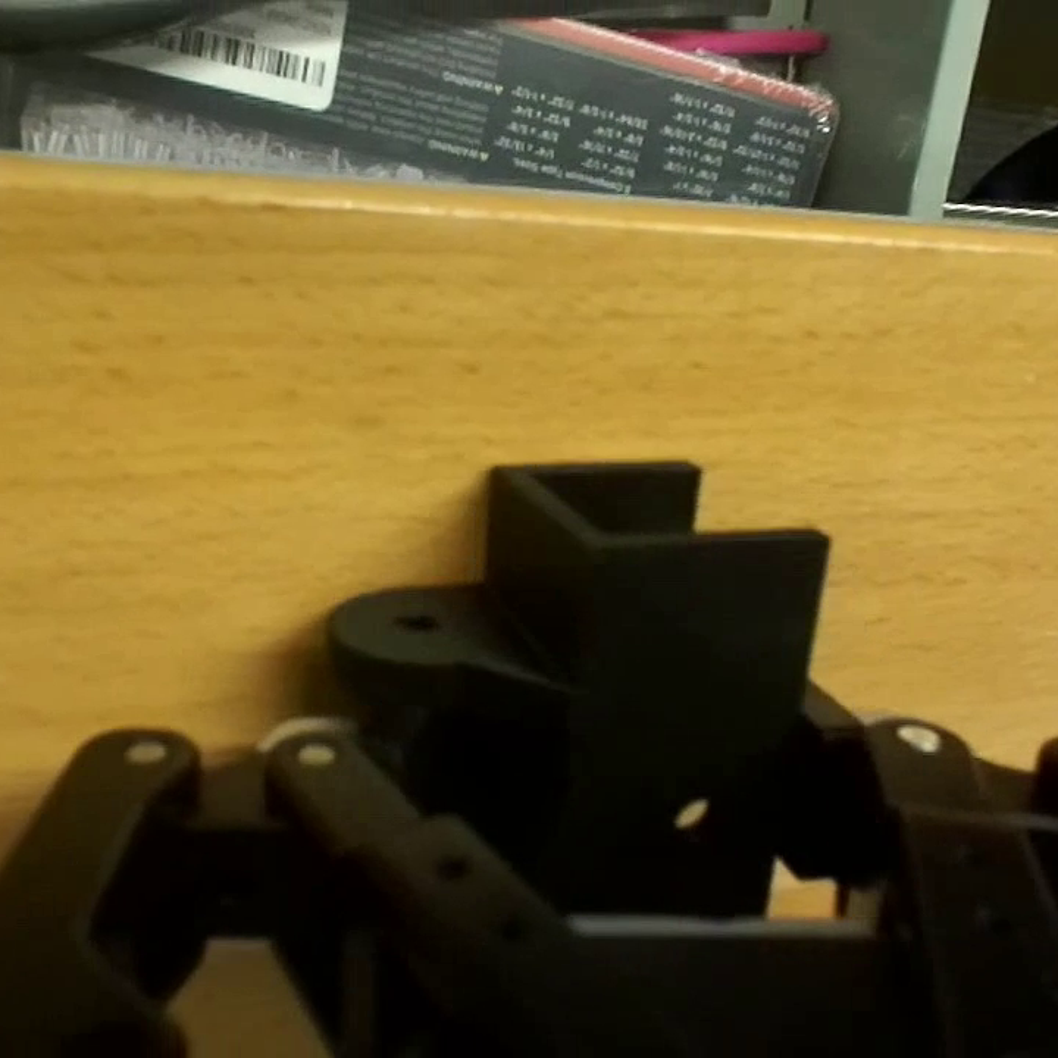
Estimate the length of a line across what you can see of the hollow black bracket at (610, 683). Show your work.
Actual size ≈ 6.1 cm
Edges: (331, 641), (800, 712)
Size in pixels = √((800 − 331)² + (712 − 641)²) = 474 px
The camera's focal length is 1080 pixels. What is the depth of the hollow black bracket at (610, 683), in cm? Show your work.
Distance = focal length × actual size ÷ size in pixels = 1080 × 6.1 ÷ 474 = 13.9 cm
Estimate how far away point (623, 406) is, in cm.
15.6
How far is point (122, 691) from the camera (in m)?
0.150
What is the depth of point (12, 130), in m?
0.228
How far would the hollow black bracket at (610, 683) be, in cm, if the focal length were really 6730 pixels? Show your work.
Distance = focal length × actual size ÷ size in pixels = 6730 × 6.1 ÷ 474 = 86.6 cm
